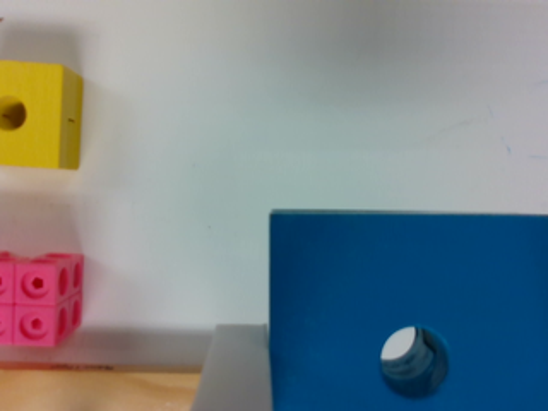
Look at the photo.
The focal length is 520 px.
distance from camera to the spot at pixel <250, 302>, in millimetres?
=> 281 mm
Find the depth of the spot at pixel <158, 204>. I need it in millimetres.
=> 278 mm
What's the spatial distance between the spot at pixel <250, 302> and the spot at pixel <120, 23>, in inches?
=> 6.3 in
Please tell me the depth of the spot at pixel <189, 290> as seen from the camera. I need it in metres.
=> 0.280 m
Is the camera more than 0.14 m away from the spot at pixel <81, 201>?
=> yes
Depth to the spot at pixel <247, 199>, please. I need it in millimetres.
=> 279 mm
